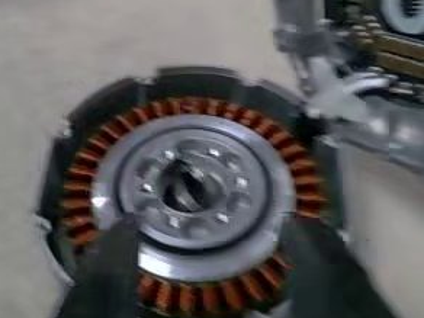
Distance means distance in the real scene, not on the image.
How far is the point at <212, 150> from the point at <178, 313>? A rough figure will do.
As the crow flies, the point at <212, 150> to the point at <178, 313> is 2 inches.
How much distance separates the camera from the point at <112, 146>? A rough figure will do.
From where the picture was taken, the point at <112, 146> is about 7 inches away.
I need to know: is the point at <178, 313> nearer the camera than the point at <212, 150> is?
Yes.
